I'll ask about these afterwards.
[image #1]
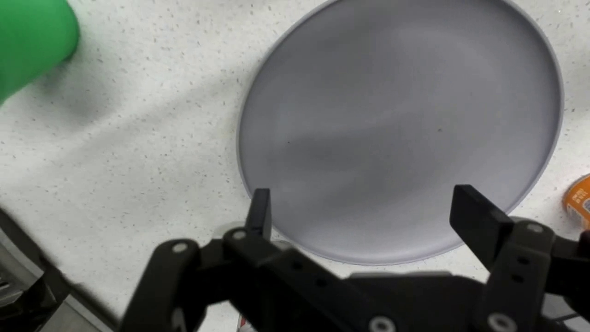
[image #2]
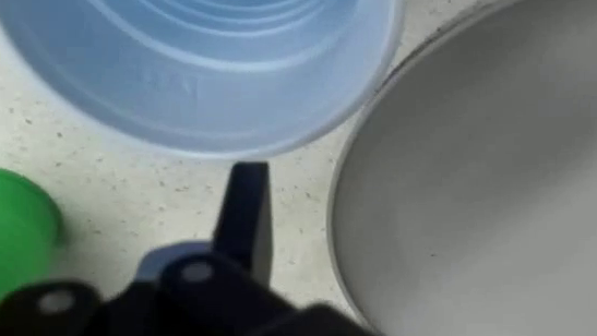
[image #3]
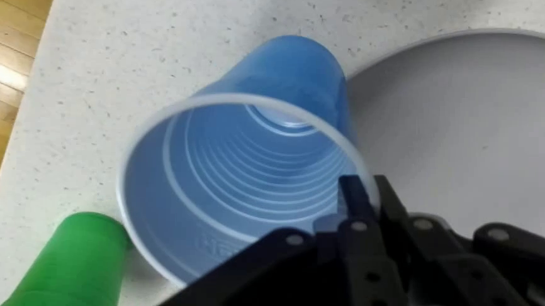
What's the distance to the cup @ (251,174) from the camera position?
22.9cm
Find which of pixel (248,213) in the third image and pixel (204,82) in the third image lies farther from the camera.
pixel (204,82) in the third image
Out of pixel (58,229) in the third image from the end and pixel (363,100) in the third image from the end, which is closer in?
pixel (363,100) in the third image from the end
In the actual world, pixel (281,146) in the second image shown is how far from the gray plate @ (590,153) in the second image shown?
18.9cm
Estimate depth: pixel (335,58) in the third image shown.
29.6cm
